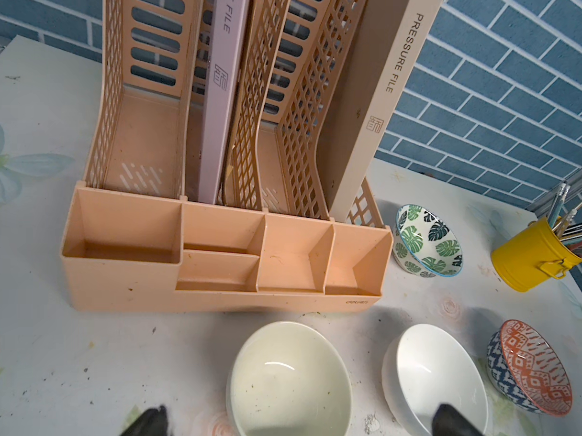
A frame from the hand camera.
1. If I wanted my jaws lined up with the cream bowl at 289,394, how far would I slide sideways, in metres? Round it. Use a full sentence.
Measured sideways from the fingers, the position of the cream bowl at 289,394 is 0.01 metres left.
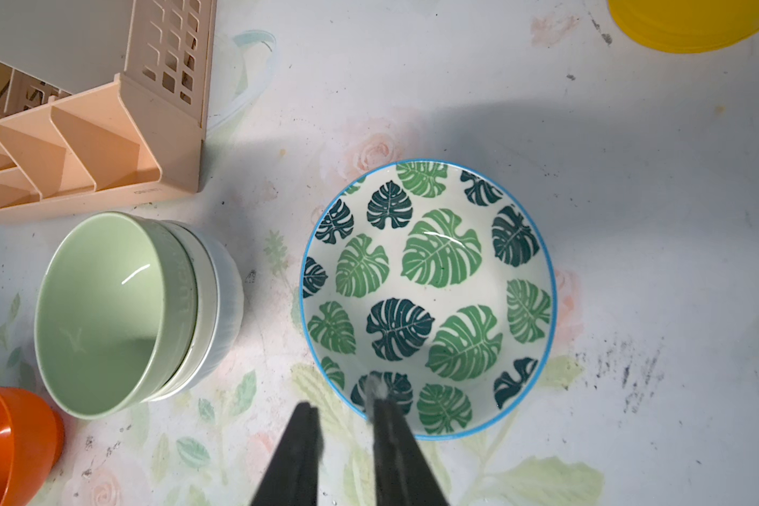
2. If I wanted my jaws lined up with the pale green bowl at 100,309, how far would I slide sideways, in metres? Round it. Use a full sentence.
Measured sideways from the fingers, the position of the pale green bowl at 100,309 is 0.18 metres left.
